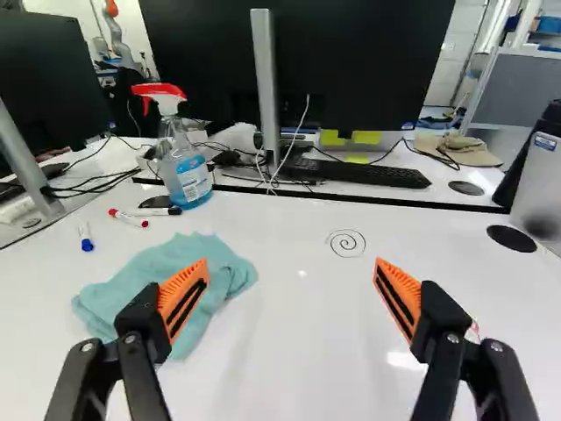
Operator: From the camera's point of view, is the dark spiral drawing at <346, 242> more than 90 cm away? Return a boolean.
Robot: false
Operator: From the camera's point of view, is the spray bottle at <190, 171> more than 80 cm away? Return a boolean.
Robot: false
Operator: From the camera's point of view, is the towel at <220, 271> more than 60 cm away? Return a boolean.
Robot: false
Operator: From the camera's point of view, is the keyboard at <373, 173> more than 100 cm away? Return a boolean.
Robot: false
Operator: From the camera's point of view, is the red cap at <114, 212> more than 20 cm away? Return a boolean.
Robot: true
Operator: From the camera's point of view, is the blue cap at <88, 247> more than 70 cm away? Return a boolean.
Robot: false
